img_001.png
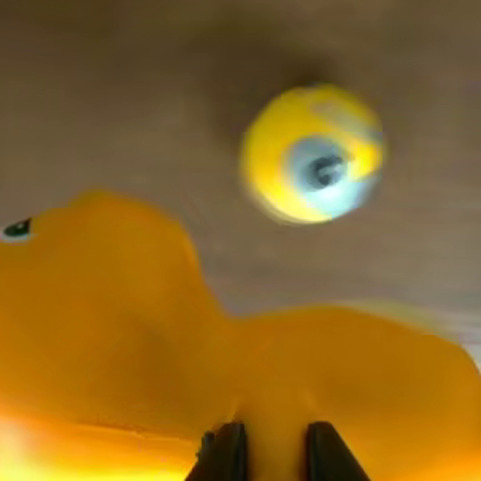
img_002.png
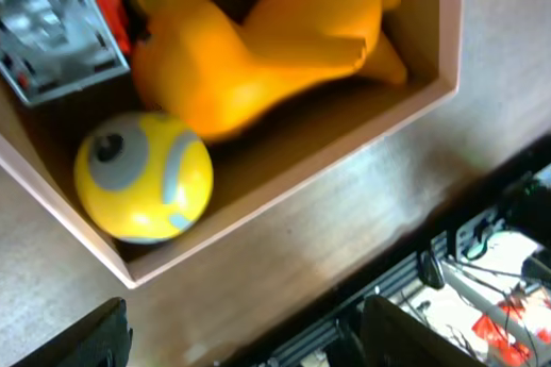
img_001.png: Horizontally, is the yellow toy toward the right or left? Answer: right
